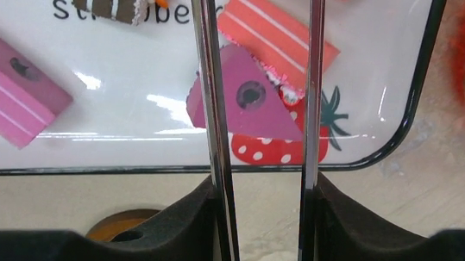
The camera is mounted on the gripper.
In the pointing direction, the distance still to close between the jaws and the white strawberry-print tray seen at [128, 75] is 8.2 cm.
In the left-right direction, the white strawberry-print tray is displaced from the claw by 8.8 cm left.
